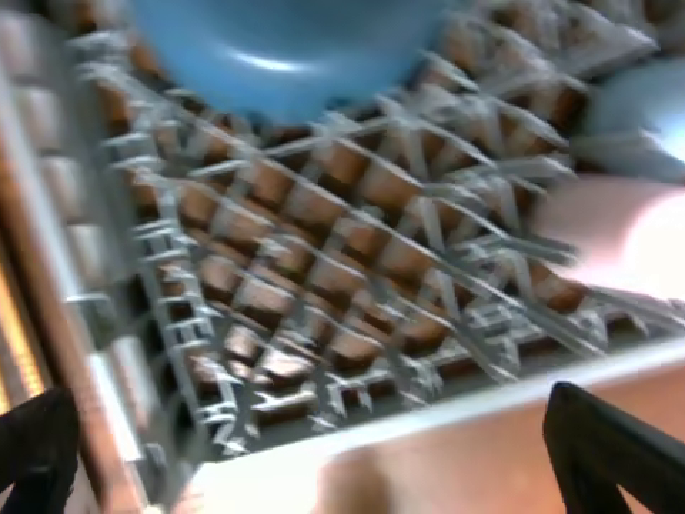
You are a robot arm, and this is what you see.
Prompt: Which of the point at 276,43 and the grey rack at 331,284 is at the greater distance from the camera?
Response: The grey rack is the farther one.

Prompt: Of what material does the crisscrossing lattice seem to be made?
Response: The lattice seems to be made of shiny metal wire.

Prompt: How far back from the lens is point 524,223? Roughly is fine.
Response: Roughly 33 centimeters.

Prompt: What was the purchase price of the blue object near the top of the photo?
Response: The purchase price cannot be determined from the photo.

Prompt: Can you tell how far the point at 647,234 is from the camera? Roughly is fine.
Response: The point at 647,234 sits about 25 centimeters away.

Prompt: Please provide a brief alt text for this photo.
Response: Gripper above a rack holding several objects

